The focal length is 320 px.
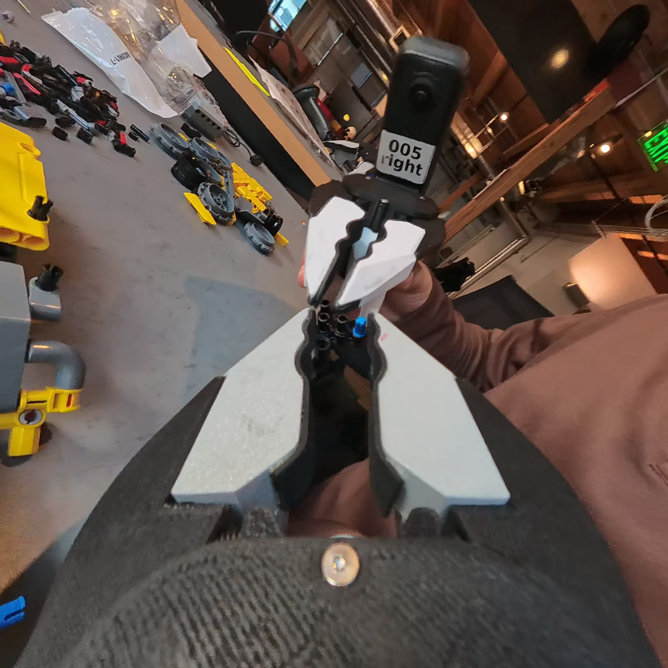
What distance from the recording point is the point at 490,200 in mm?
3483

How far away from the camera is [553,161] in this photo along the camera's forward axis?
4.12 meters

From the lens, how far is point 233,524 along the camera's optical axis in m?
0.06

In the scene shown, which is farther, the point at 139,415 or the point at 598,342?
the point at 598,342

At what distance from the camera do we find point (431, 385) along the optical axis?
0.294ft

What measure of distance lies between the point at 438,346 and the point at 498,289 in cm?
116.5

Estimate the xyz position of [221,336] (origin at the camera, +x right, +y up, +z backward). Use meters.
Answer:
(-0.078, -0.002, -0.221)

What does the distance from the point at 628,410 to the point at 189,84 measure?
589 millimetres

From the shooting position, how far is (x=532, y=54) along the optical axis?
2979 mm

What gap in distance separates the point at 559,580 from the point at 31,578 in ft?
0.44

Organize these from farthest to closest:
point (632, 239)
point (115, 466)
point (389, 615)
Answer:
point (632, 239) > point (115, 466) > point (389, 615)

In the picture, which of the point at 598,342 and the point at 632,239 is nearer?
the point at 598,342

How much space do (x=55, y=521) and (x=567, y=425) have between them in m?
0.27

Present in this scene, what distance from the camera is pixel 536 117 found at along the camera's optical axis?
482.9 centimetres

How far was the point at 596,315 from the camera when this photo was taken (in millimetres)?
320

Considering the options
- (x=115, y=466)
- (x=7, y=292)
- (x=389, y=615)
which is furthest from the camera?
(x=115, y=466)

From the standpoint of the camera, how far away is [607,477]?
0.563 ft

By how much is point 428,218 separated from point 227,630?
227mm

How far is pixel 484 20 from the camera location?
2.99m

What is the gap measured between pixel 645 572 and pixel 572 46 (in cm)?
436.4

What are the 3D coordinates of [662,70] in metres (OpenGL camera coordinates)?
(2.850, 2.278, -2.734)

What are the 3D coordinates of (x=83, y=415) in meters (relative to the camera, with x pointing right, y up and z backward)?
(-0.101, -0.033, -0.129)

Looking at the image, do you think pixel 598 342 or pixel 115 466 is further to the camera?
pixel 598 342
